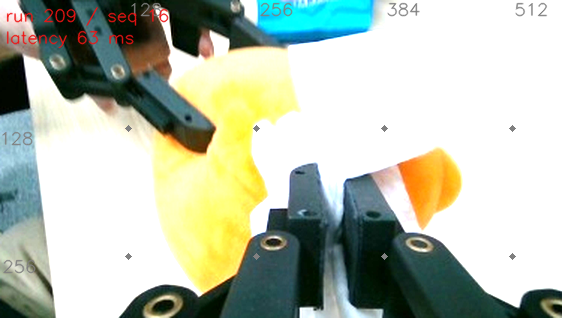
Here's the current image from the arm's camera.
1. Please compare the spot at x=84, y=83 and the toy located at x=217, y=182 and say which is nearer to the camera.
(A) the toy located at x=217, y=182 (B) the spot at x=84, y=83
A
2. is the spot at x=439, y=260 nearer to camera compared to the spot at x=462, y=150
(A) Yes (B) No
A
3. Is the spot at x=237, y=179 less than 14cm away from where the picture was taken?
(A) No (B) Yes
B
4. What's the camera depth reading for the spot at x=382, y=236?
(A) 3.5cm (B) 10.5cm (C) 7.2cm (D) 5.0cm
C
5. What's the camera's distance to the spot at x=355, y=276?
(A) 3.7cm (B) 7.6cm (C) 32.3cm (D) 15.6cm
B
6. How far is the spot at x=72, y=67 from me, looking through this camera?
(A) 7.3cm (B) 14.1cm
B
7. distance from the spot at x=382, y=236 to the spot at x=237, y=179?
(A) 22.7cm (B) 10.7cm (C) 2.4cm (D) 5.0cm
D
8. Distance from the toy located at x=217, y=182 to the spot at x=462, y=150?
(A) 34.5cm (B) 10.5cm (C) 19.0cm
C
